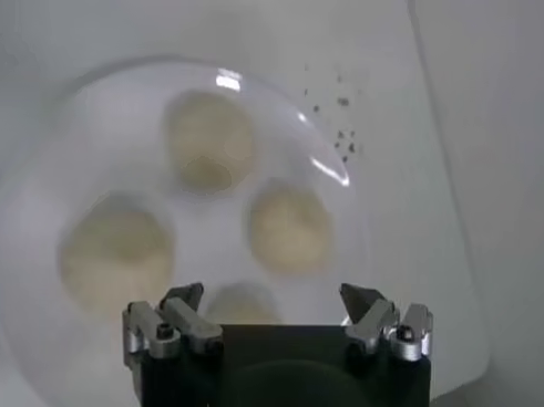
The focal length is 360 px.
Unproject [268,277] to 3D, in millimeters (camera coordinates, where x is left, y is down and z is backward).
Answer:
(4, 68, -334)

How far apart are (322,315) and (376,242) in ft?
0.329

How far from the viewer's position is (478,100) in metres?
0.446

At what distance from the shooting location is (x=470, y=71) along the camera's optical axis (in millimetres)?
453

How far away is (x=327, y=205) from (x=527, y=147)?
229 millimetres

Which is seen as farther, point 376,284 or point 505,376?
point 505,376

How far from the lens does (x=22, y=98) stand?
10.69 inches

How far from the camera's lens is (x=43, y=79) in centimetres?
27.9

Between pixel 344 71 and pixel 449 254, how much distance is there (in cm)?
24.7

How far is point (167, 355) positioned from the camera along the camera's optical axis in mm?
141

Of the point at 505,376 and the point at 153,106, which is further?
the point at 505,376

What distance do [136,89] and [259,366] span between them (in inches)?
9.76

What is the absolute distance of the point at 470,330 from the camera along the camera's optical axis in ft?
1.424

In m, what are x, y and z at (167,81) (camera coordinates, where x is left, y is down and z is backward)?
(0.090, -0.105, -0.307)

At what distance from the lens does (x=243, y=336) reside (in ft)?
0.522

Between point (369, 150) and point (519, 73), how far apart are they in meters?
0.179

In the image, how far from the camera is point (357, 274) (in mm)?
377

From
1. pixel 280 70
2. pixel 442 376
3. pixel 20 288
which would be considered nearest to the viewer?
pixel 20 288

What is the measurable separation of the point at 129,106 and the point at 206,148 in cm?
7.3

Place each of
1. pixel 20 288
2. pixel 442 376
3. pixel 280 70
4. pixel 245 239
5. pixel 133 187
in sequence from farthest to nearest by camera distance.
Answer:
pixel 442 376 > pixel 280 70 > pixel 245 239 > pixel 133 187 > pixel 20 288

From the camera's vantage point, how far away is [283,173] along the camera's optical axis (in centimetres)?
35.1

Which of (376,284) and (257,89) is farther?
(376,284)

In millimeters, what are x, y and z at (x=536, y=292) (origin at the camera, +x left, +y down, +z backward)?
(-283, 96, -399)
